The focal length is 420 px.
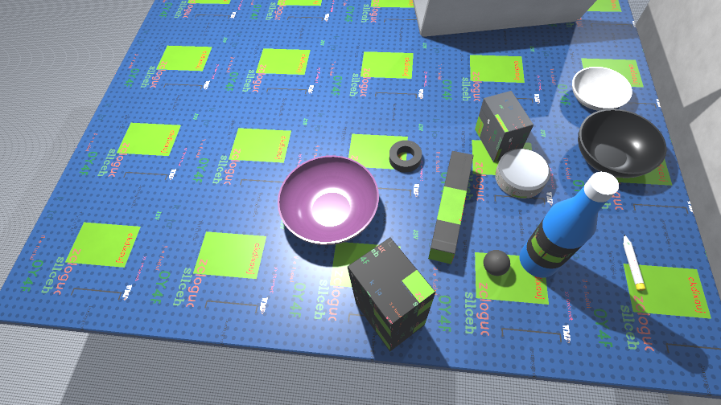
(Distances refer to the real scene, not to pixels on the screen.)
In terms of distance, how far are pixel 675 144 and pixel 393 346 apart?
1.217 m

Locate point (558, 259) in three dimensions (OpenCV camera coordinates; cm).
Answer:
(27.5, 7.9, 58.6)

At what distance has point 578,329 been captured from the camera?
61.3cm

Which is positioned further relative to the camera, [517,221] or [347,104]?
[347,104]

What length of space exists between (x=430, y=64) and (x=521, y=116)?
0.881ft

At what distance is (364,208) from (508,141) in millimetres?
269

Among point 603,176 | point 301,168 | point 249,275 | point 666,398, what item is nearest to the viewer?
point 603,176

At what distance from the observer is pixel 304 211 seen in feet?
2.388

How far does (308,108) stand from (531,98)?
0.443 meters

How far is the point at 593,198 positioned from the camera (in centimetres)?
47.3

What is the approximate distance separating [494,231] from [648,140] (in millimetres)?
325

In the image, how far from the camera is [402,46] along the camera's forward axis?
0.922 metres

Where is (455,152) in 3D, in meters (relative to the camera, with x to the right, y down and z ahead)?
(0.162, -0.086, 0.723)

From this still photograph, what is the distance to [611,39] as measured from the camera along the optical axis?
896mm

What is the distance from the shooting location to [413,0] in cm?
98.3

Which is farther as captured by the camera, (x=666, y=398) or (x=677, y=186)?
(x=666, y=398)

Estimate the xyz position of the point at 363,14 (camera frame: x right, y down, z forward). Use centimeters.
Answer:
(0.7, -44.0, 98.1)

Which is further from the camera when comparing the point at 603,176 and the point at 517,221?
the point at 517,221

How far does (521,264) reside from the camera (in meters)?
0.665

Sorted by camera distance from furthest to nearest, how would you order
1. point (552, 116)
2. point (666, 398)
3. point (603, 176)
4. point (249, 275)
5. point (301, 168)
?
point (666, 398) > point (552, 116) > point (301, 168) > point (249, 275) > point (603, 176)

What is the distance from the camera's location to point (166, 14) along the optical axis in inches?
40.16

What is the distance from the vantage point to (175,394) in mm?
1329

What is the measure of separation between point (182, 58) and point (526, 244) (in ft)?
2.679
